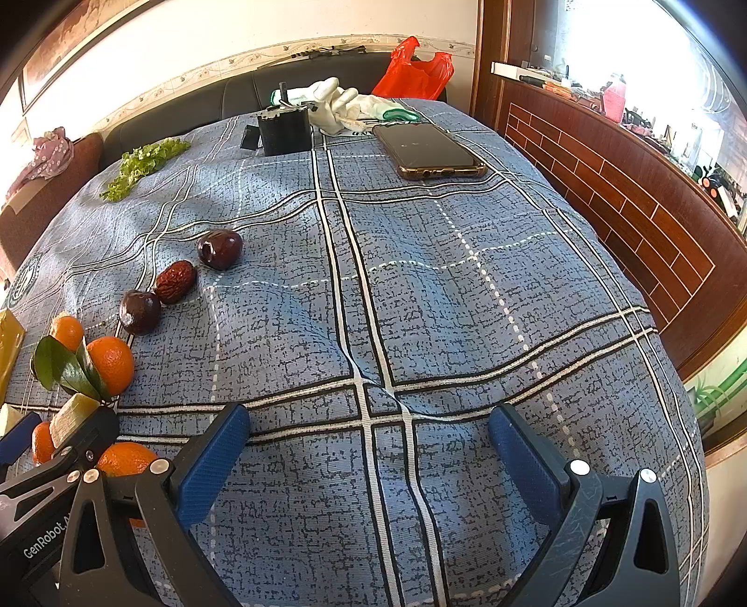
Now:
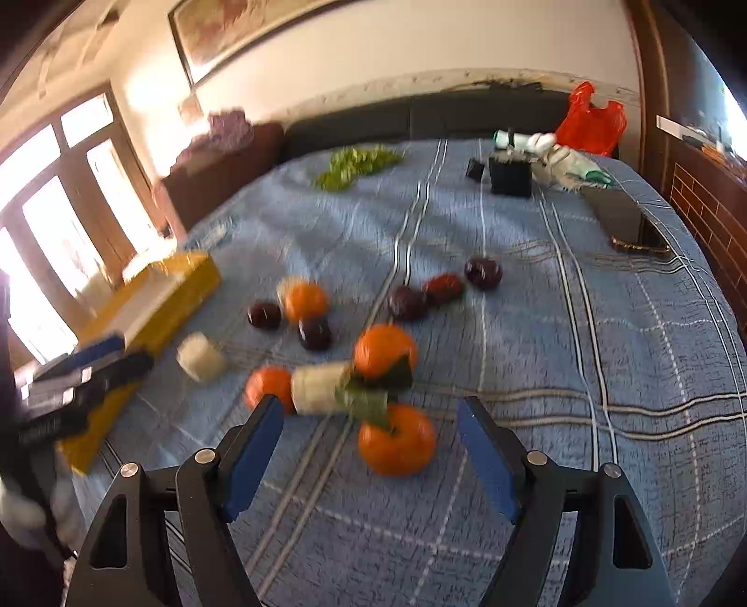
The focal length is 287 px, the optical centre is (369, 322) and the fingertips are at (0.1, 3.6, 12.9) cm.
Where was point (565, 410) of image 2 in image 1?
[319, 414]
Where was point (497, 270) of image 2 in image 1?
[233, 241]
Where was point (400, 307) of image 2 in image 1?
[127, 315]
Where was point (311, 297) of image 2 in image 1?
[67, 329]
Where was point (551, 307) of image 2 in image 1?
[305, 267]
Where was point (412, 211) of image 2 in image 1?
[173, 199]
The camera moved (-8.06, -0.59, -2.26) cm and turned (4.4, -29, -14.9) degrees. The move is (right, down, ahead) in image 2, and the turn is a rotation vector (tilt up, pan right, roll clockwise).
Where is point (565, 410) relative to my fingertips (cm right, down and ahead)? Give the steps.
In image 1: (319, 414)
Lens distortion: too large to triangulate
Depth by eye ~ 12.2 cm
Right of the camera ~ 10.5 cm
Down from the camera ~ 4.7 cm
From the fingertips = (right, down, depth) - fingertips = (10.5, 4.7, 12.2) - (0.1, 3.6, 12.9) = (10.4, 1.1, -0.7) cm
Would closing now pinch that exact spot? no
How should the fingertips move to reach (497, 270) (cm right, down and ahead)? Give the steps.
In image 1: (233, 241)
Lens distortion: too large to triangulate
Depth by eye ~ 19.6 cm
Right of the camera ~ 9.5 cm
Down from the camera ~ -3.9 cm
From the fingertips = (right, down, depth) - fingertips = (9.5, -3.9, 19.6) - (0.1, 3.6, 12.9) = (9.4, -7.5, 6.7) cm
Would closing now pinch that exact spot? no
